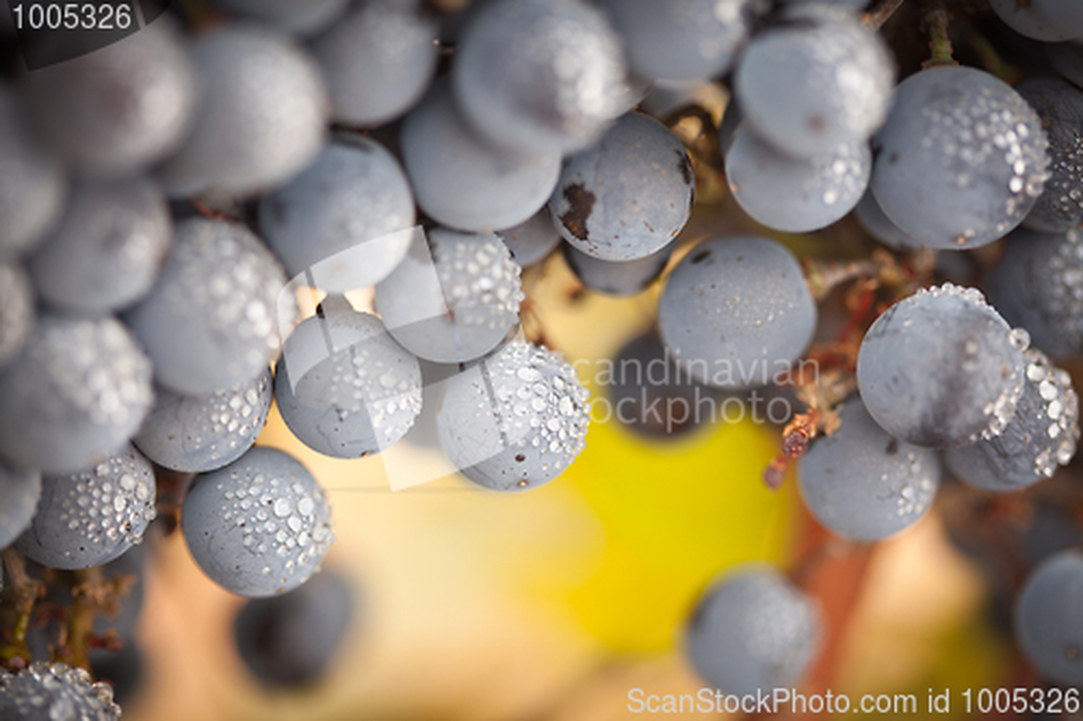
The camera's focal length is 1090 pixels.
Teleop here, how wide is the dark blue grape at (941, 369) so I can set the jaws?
1.3 cm.
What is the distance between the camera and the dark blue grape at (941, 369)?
8.8 cm.
